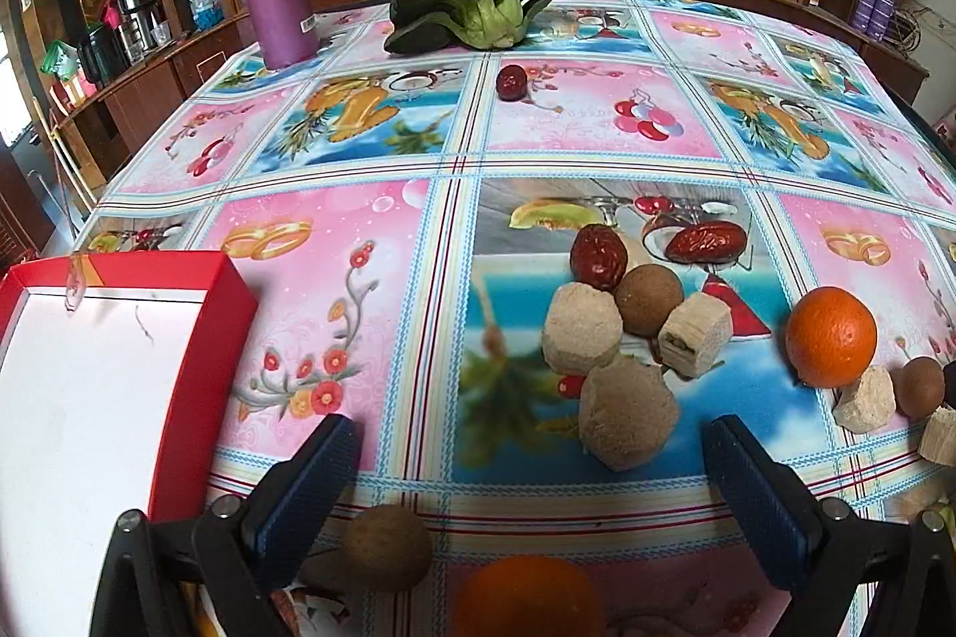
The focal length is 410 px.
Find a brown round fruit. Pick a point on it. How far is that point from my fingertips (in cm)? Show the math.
Where the fingertips would meet: at (529, 411), depth ≈ 13.1 cm
Brown round fruit: at (648, 293), depth ≈ 11.8 cm
Ahead = object depth - fingertip depth = 11.8 - 13.1 = -1.3 cm
Right of the fingertips ≈ 3.5 cm
Down from the fingertips ≈ -3.8 cm
Distance = √(ahead² + right² + down²) = √((-1.3)² + 3.5² + (-3.8)²) = 5.3 cm
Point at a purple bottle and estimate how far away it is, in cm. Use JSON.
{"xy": [284, 15], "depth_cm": 26.1}
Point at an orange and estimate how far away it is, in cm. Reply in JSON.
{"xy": [829, 341], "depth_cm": 10.2}
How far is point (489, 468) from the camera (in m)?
0.106
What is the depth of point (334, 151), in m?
0.194
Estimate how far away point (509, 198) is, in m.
0.168
